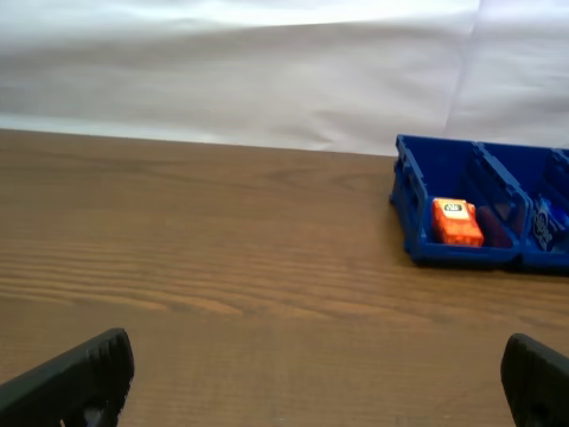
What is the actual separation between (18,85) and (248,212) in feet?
1.389

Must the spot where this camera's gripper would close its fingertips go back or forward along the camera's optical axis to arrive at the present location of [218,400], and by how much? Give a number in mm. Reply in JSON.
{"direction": "forward", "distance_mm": 161}

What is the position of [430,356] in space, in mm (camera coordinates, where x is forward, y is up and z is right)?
(289, -110, 113)

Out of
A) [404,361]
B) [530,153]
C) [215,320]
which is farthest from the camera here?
[530,153]

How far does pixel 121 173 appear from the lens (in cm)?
52.0

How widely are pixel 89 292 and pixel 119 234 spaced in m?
0.084

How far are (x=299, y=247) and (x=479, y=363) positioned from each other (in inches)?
7.65

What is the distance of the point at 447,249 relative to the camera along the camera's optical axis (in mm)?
355

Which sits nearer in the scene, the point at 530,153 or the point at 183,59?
the point at 530,153

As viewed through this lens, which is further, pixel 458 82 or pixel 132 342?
pixel 458 82

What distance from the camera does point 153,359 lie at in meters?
0.282

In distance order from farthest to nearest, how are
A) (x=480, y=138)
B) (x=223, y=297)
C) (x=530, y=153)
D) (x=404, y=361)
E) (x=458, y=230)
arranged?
(x=480, y=138) → (x=530, y=153) → (x=458, y=230) → (x=223, y=297) → (x=404, y=361)

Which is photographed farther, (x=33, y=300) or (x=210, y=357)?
(x=33, y=300)

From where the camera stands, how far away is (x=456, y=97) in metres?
0.549

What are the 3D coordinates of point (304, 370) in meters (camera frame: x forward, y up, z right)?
(0.277, -0.114, 0.014)

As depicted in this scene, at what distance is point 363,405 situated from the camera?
0.255 meters

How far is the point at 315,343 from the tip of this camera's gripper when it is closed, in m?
0.212

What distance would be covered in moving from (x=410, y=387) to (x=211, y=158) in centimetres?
41.8

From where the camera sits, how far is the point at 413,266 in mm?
379

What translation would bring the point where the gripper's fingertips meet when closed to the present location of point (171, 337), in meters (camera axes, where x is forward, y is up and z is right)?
(0.203, -0.059, -0.093)

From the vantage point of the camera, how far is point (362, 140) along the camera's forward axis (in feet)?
1.961

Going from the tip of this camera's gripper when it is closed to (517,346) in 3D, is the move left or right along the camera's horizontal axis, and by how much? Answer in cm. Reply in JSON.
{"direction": "right", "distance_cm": 4.6}

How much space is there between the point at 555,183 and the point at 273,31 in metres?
0.410

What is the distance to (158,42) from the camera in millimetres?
546

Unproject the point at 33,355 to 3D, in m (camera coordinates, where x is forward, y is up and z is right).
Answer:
(0.284, -0.101, -0.178)

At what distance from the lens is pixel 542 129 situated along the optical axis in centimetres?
56.6

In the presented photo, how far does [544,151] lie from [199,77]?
47.4 centimetres
